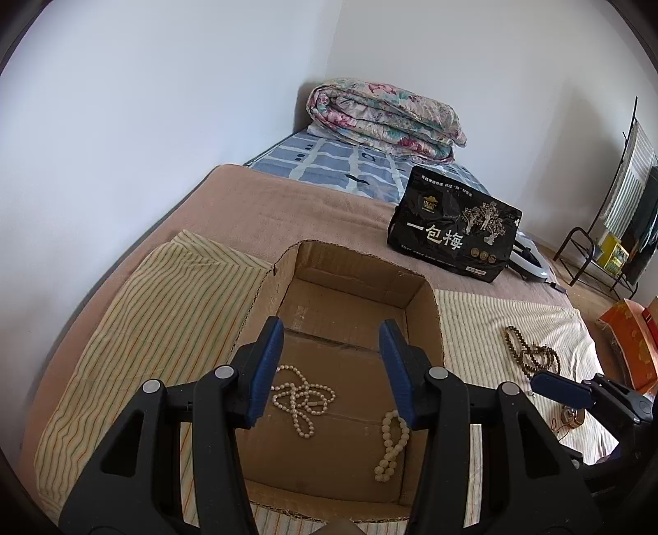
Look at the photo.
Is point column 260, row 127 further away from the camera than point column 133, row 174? yep
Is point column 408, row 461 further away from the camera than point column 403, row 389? yep
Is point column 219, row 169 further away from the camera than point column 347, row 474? yep
